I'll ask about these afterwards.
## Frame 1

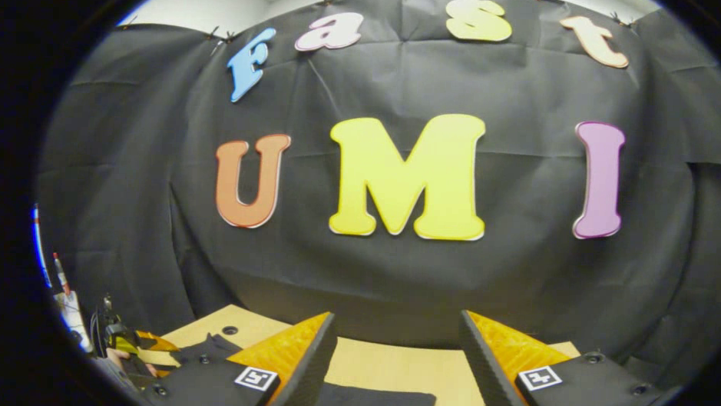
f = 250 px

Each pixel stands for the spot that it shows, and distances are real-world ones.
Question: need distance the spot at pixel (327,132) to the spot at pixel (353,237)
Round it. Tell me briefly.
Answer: Close to 33 cm.

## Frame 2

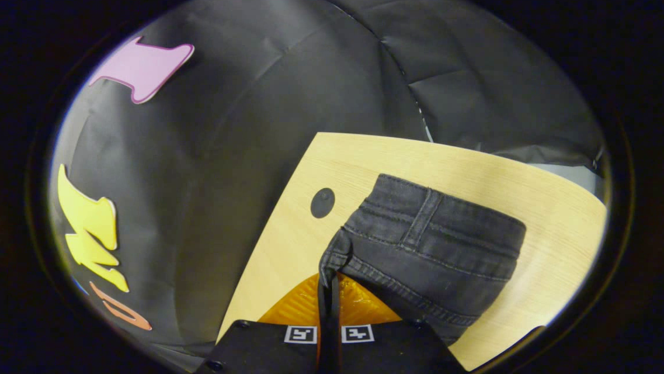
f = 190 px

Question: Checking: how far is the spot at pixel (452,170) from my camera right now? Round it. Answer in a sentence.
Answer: The camera is 18 cm from the spot at pixel (452,170).

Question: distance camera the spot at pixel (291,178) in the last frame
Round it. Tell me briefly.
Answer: 43 cm, roughly.

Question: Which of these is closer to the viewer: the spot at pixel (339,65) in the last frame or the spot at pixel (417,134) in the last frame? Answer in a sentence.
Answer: The spot at pixel (339,65) in the last frame is the nearer one.

